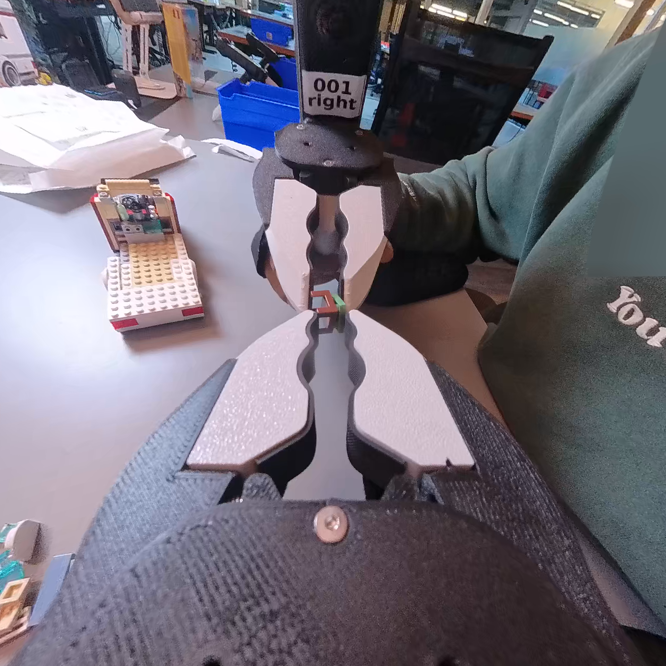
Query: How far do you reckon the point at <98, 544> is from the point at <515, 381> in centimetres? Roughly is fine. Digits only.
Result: 27
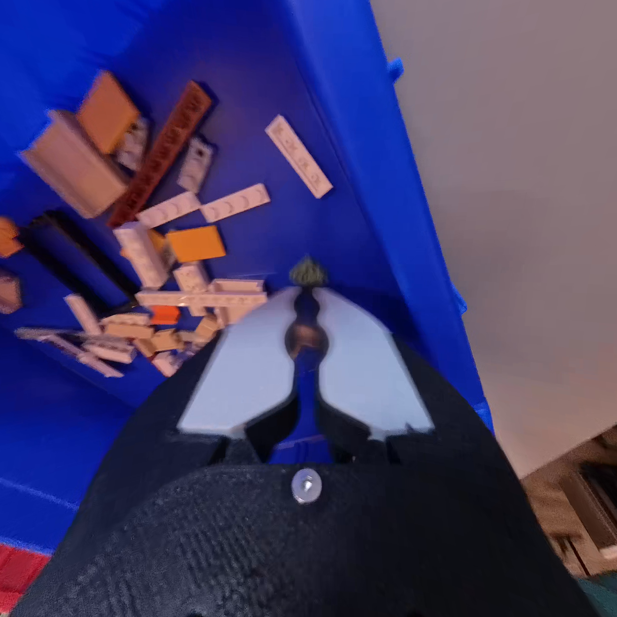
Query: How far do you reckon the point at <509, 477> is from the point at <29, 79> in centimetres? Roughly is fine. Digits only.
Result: 18
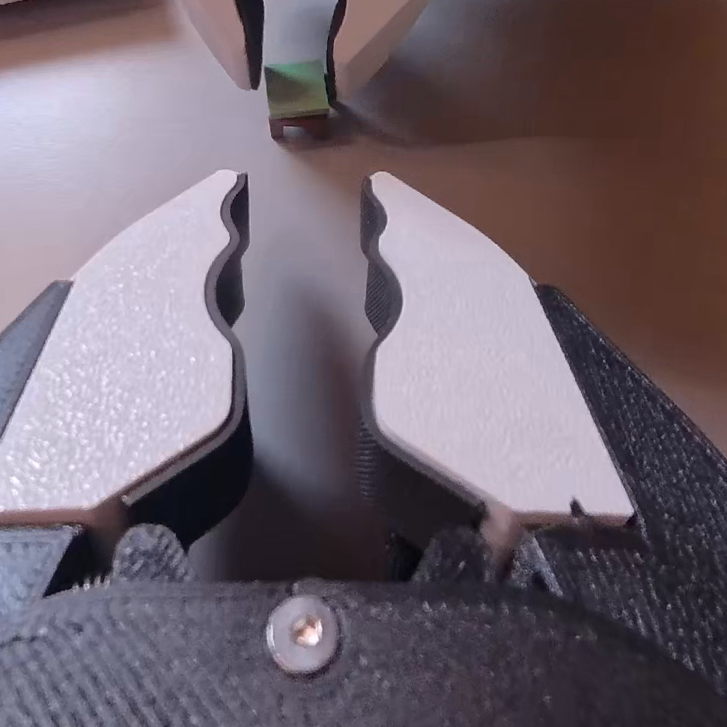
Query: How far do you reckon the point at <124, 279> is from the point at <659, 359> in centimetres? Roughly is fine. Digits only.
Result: 13
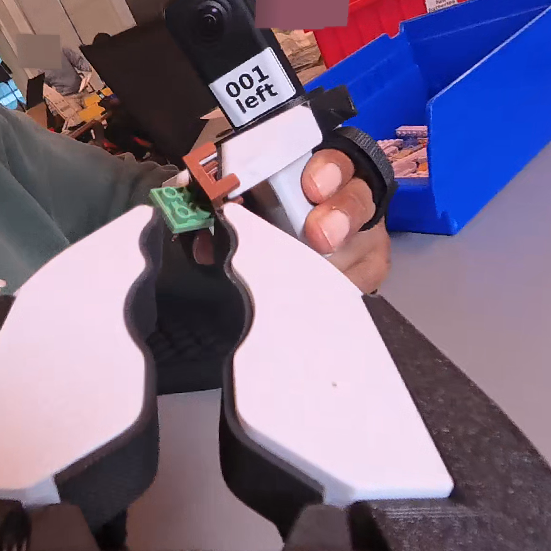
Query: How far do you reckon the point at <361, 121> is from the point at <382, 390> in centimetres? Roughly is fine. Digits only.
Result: 53
